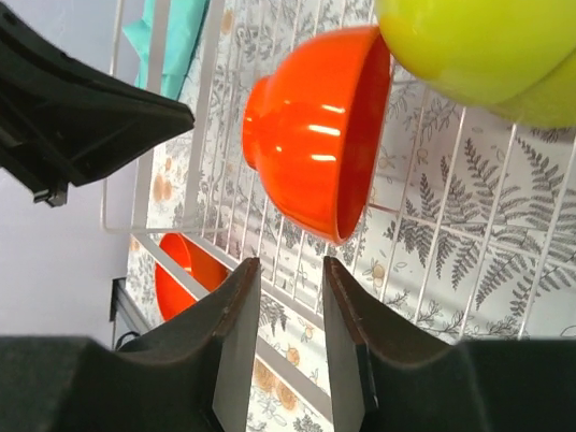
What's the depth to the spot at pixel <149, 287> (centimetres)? 70
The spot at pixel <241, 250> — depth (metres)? 0.47
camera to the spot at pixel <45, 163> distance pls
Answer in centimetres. 26
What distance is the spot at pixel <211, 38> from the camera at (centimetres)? 48
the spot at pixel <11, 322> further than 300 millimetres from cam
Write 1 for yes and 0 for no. 1
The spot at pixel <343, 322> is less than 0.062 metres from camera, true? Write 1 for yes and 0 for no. 0
